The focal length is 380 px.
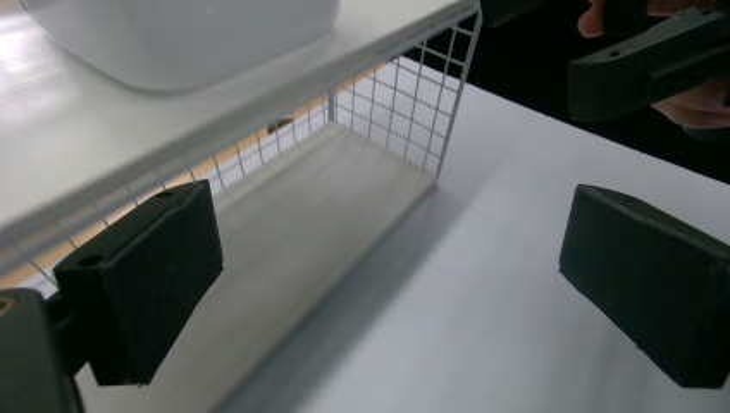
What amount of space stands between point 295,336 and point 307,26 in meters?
0.218

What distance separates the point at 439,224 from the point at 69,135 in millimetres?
307

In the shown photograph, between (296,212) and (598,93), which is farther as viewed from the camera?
(296,212)

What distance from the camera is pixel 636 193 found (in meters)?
0.422

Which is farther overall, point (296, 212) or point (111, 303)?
point (296, 212)

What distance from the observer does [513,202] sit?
0.402 m

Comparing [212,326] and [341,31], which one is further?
[212,326]

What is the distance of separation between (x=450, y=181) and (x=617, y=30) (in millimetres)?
233

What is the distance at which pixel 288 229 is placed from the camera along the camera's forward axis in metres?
0.340

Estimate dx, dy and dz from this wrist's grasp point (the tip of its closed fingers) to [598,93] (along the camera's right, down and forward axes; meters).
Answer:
(0.064, -0.038, 0.006)

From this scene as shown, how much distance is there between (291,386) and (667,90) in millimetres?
265

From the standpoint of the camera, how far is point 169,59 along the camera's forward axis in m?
0.131

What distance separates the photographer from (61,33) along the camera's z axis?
146 millimetres

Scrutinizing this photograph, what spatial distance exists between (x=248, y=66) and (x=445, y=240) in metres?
0.255

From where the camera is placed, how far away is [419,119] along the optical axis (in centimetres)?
49.1

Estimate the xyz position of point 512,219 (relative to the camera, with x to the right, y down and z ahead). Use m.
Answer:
(0.152, 0.013, 0.385)

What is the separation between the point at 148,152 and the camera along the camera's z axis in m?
0.123

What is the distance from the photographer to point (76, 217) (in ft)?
0.369

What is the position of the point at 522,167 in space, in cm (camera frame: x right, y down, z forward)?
(18.6, -4.6, 44.1)

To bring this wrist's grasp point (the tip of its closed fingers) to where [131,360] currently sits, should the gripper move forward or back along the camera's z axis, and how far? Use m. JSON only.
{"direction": "back", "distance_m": 0.051}

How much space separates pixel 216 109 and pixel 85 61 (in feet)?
0.196

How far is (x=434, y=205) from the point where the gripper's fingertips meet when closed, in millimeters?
286

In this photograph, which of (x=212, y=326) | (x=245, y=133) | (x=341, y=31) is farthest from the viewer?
(x=212, y=326)

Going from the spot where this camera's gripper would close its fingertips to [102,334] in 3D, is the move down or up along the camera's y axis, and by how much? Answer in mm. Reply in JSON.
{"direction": "down", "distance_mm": 18}

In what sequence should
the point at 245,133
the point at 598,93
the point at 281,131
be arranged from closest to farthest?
1. the point at 598,93
2. the point at 245,133
3. the point at 281,131

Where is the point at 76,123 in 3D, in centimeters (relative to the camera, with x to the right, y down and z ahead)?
(-10.1, -2.9, 13.0)

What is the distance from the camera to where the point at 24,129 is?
0.413ft
